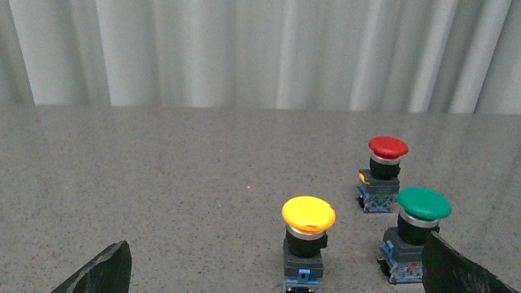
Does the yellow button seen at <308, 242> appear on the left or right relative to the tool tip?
Looks like right.

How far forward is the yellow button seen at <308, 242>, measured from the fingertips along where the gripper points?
I'd say 11.6cm.

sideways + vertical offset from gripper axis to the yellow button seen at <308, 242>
Move 4.2cm to the right and 9.8cm down.

